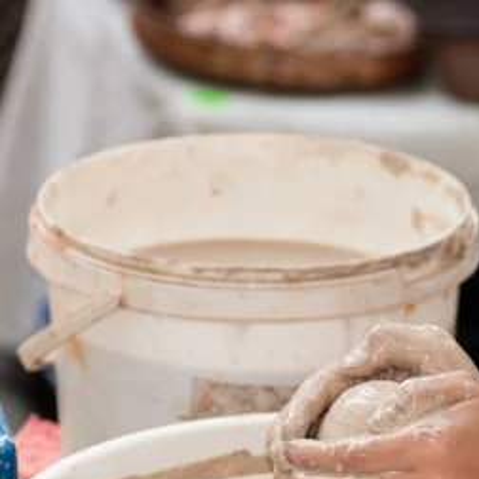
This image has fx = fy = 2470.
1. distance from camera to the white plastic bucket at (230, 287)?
Looks like 153 cm.
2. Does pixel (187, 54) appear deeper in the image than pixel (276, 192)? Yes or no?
Yes.
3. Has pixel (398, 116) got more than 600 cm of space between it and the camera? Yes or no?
No.
